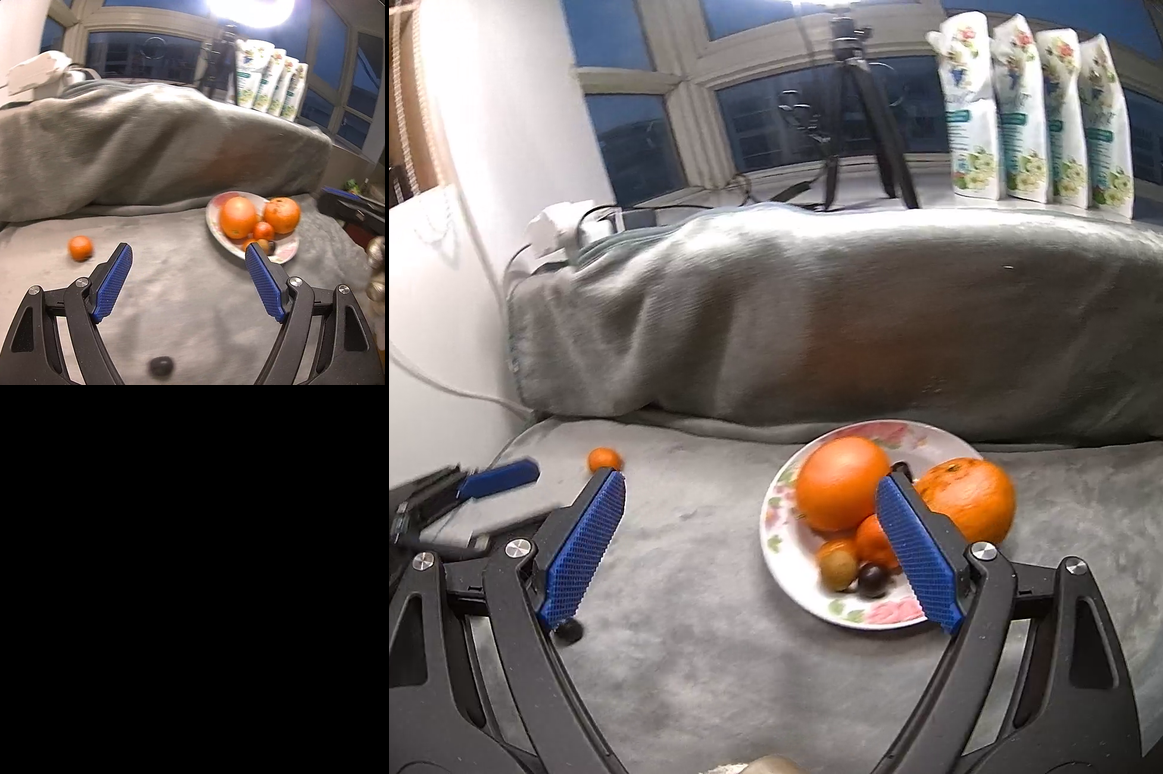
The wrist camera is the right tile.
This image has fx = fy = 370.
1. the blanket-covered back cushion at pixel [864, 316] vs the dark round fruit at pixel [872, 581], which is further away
The blanket-covered back cushion is more distant.
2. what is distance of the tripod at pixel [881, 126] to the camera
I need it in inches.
Roughly 10 inches from the viewpoint.
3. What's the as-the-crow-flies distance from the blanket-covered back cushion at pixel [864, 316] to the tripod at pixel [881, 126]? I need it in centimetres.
It's about 18 centimetres.
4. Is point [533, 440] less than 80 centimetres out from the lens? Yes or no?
Yes.
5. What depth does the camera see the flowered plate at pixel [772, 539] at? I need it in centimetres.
Around 24 centimetres.
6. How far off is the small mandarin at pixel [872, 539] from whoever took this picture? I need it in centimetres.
That's 22 centimetres.
